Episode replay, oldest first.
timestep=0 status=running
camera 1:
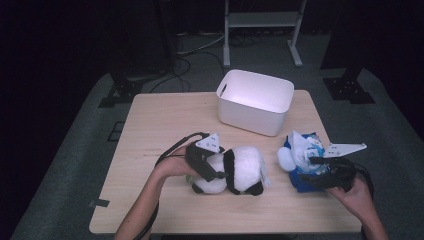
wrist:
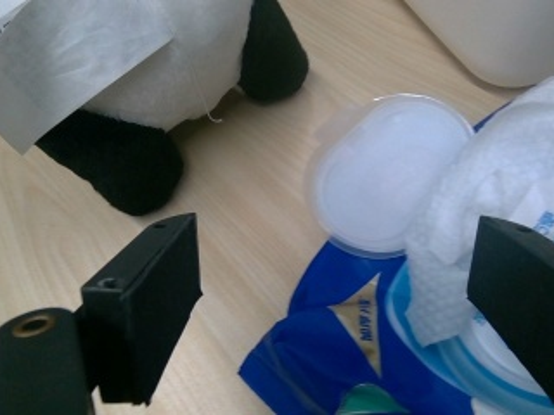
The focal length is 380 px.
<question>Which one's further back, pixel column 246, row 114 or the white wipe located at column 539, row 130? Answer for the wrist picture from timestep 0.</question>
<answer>pixel column 246, row 114</answer>
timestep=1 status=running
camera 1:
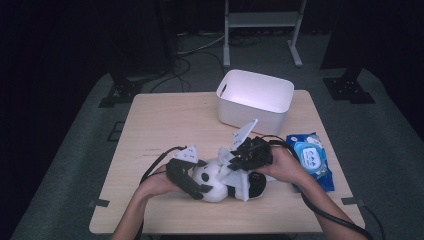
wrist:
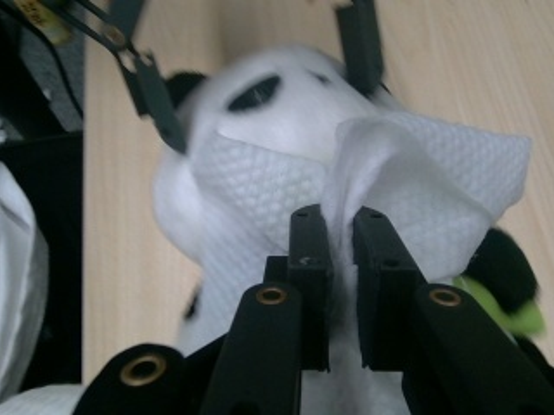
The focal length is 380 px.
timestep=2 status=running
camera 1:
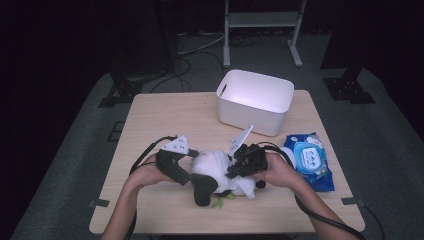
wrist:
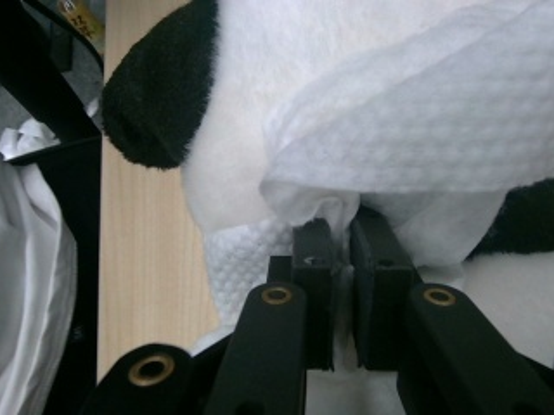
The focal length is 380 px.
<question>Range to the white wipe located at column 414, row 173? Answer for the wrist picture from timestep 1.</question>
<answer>4 in</answer>
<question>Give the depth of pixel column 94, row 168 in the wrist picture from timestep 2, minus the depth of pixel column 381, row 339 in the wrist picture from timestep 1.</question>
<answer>11 in</answer>
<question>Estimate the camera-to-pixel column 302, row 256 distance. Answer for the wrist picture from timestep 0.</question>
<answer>8 in</answer>
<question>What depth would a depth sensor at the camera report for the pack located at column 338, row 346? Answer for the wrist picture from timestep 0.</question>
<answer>5 in</answer>
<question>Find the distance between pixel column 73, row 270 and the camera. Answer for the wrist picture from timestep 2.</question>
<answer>12 in</answer>
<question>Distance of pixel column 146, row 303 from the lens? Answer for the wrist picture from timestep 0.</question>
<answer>3 in</answer>
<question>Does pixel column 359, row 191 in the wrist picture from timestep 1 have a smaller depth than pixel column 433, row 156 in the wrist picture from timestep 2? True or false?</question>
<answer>false</answer>
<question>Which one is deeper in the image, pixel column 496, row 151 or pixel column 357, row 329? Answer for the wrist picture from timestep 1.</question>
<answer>pixel column 496, row 151</answer>
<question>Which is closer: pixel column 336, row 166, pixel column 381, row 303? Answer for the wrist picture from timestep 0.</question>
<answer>pixel column 381, row 303</answer>
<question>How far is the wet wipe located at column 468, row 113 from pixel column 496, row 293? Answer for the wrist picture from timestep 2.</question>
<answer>2 in</answer>
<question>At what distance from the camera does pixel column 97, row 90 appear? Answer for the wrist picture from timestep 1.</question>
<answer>11 in</answer>
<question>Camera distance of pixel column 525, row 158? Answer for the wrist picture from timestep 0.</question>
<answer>5 in</answer>
